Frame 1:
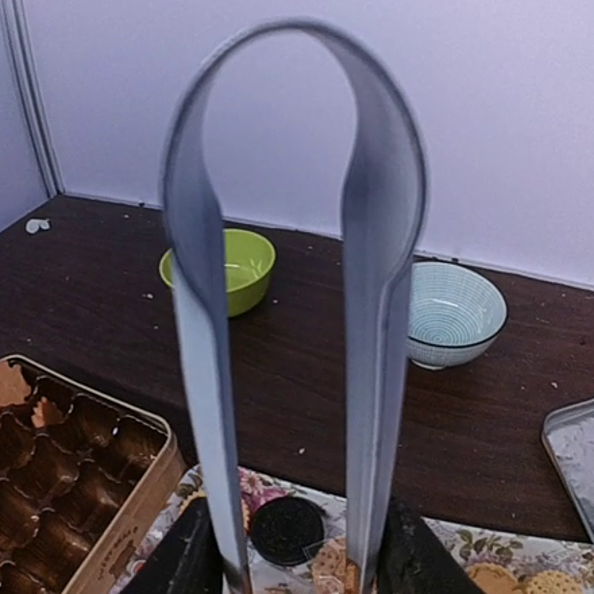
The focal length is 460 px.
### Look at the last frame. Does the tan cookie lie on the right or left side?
Right.

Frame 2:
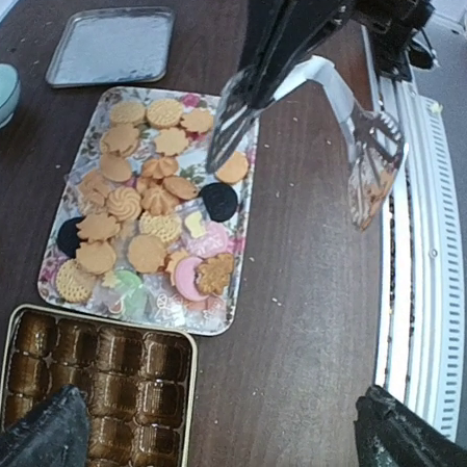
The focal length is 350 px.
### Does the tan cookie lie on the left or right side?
Left.

